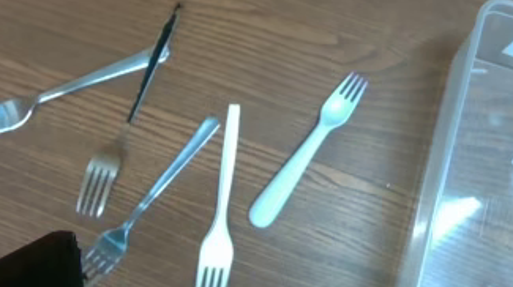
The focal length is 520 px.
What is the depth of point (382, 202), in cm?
45.2
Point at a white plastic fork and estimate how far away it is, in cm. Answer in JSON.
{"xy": [217, 243], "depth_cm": 42.4}
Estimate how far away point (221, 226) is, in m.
0.428
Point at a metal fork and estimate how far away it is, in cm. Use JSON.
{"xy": [108, 160], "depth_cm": 43.5}
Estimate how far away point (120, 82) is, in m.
0.459
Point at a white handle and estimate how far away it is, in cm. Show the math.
Location: (273, 196)
Edges: (255, 224), (321, 125)
Span in pixels = √((321 − 255)² + (224 − 125)²) = 119 px
Physical span ≈ 10.2 cm
Depth = focal length × physical span / span in pixels = 520 × 10.2 / 119 = 44.6 cm
